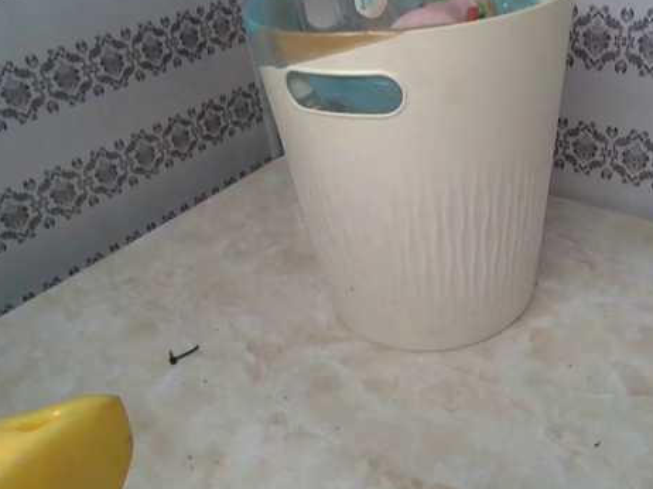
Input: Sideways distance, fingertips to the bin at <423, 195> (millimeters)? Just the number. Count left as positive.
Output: -17
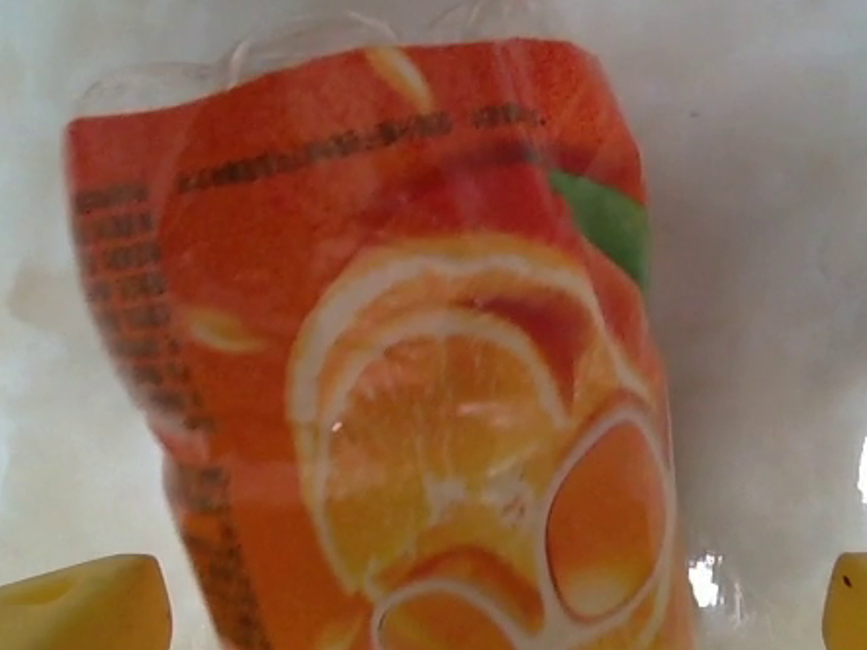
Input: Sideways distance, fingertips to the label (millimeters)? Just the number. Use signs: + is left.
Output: 12
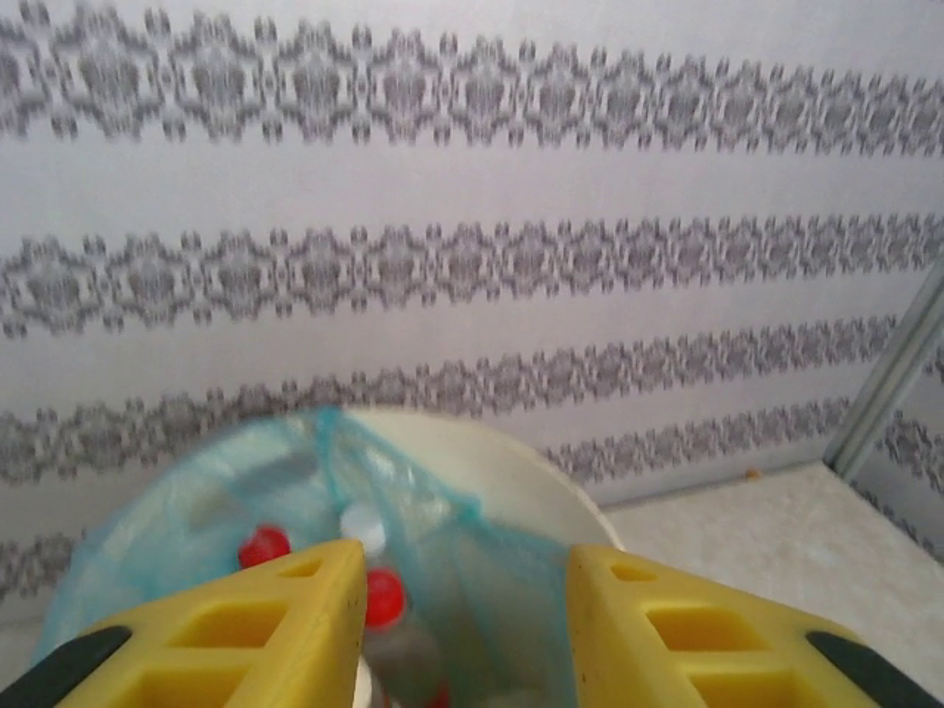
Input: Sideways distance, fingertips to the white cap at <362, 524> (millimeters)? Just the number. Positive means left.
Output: 68
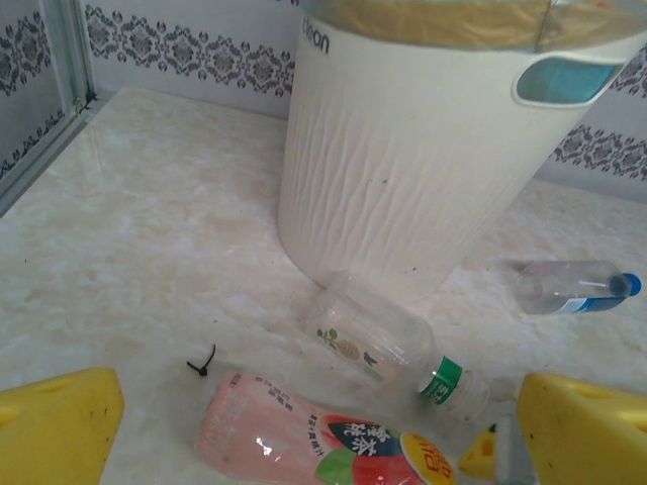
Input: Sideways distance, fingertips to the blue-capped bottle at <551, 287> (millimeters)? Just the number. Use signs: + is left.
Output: -255
